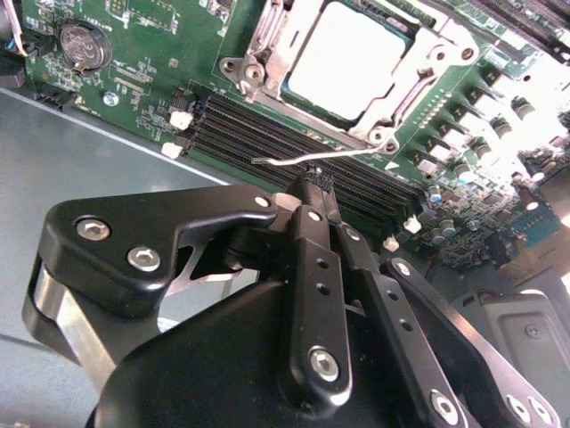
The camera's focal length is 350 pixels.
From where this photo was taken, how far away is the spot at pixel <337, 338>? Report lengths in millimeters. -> Approximately 70 millimeters.
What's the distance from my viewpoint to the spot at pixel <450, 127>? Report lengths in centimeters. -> Approximately 17.6 centimeters.
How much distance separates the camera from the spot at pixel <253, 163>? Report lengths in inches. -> Approximately 8.1 inches.
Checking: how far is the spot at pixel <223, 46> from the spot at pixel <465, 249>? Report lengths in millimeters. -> Approximately 201 millimeters.
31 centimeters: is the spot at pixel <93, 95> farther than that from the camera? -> No.
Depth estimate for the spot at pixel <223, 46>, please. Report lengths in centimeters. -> Approximately 16.4 centimeters.
